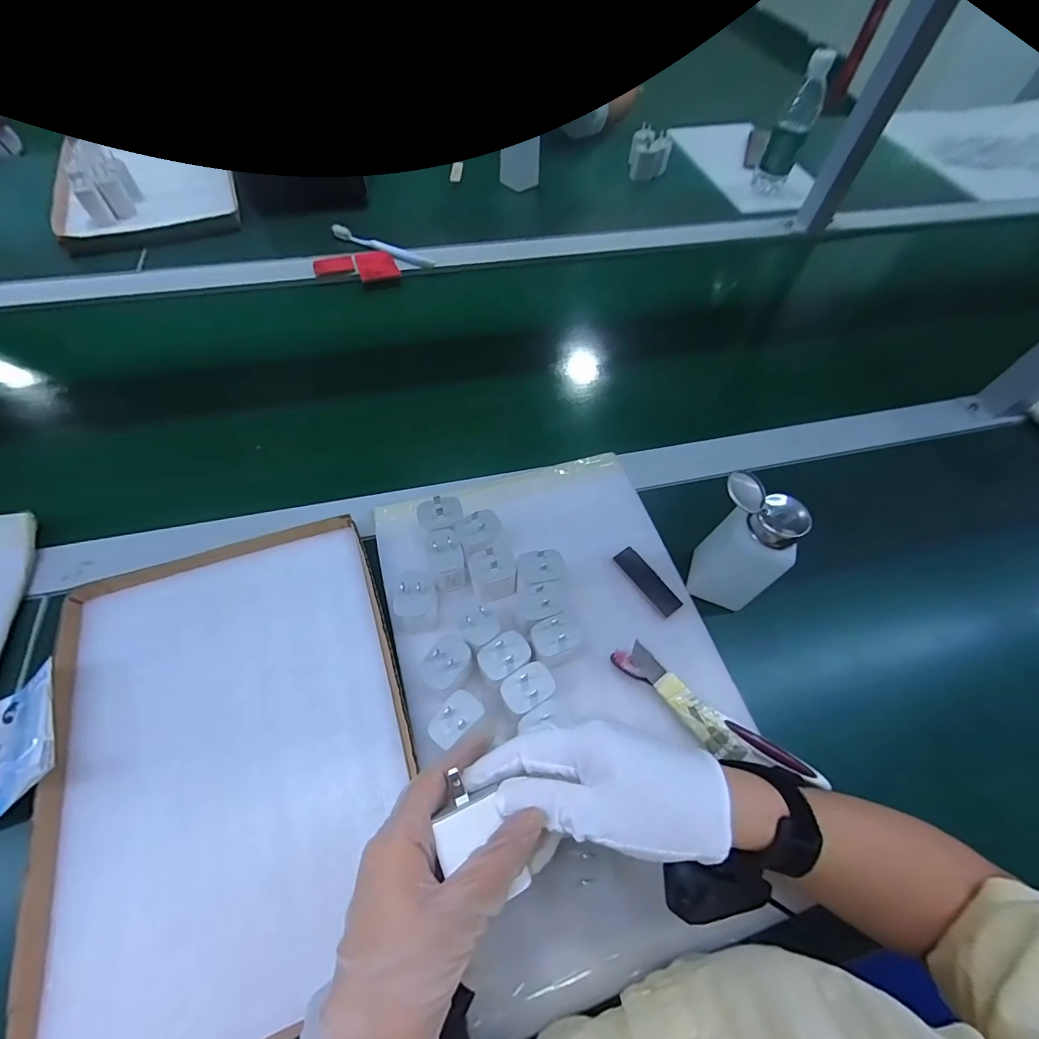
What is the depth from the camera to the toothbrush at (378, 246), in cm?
70.3
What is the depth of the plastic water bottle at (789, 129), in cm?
78.0
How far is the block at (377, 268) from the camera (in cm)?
68.9
